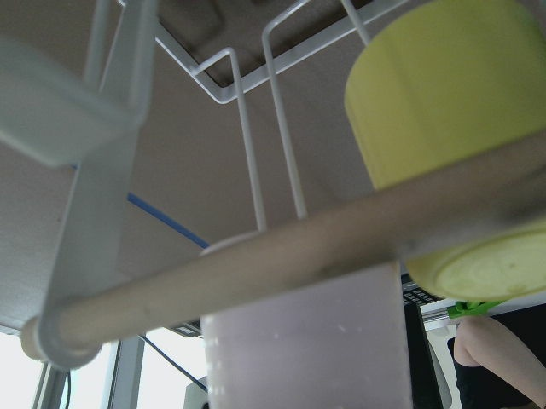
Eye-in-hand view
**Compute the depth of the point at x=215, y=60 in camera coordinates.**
21.8 cm.

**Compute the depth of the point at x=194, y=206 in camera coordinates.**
35.0 cm.

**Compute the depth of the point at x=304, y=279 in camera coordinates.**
7.4 cm.

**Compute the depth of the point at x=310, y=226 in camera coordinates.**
7.3 cm.

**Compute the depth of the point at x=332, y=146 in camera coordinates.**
29.7 cm.

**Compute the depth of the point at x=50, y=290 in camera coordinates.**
10.4 cm.

